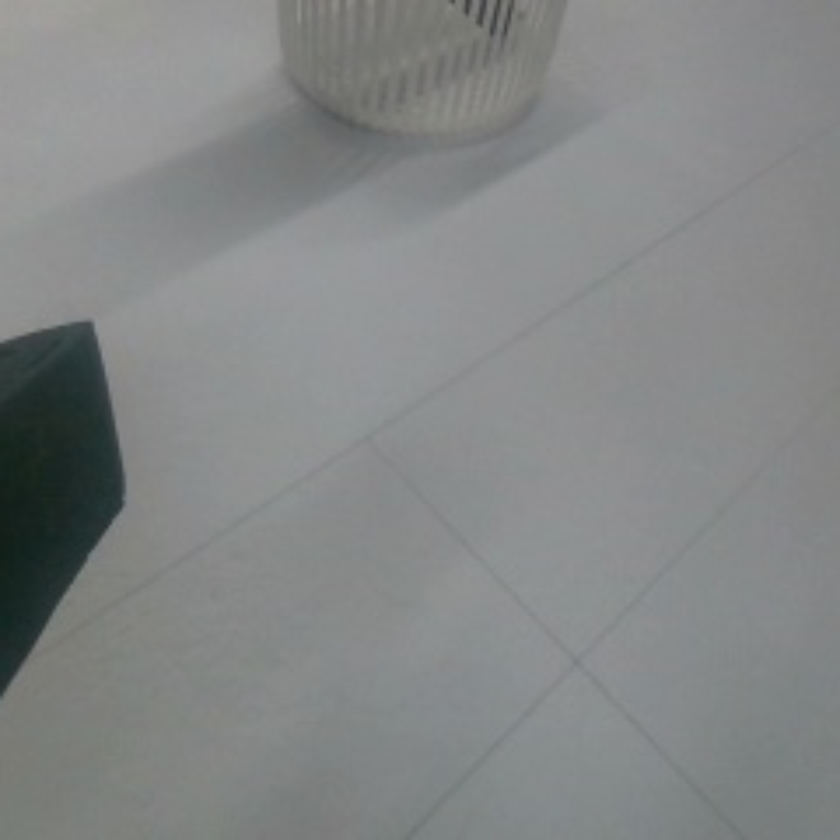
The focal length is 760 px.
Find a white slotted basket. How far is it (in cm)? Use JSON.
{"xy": [418, 64], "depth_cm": 29.1}
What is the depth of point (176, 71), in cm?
32.6
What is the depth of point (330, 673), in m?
0.20
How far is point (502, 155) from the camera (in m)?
0.33
